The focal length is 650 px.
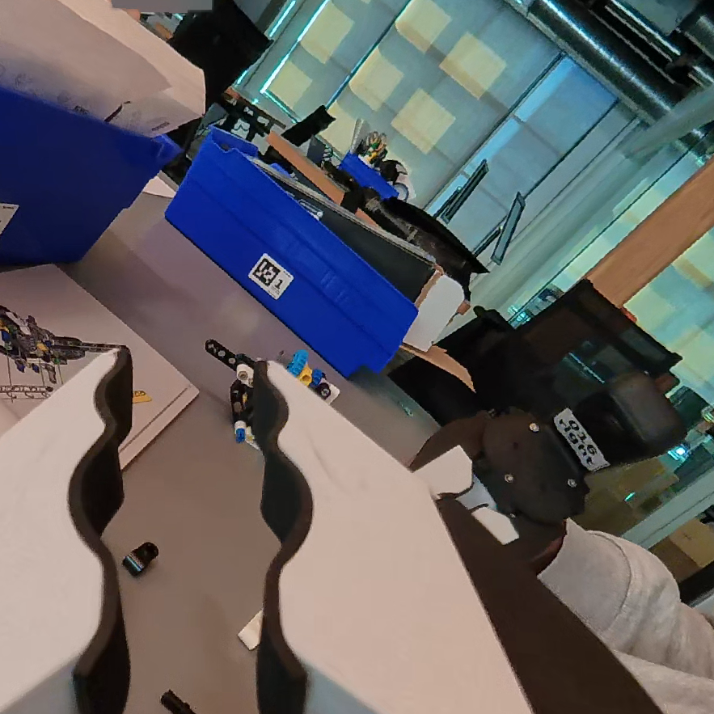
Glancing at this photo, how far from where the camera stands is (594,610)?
0.481m

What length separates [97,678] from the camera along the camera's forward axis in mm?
63

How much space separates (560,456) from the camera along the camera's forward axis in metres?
0.445

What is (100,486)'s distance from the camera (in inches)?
3.69

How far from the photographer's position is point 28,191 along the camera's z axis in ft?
1.021

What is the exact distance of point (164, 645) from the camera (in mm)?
218

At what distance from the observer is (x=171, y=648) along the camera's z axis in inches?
8.63

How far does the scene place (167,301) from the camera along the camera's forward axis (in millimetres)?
502
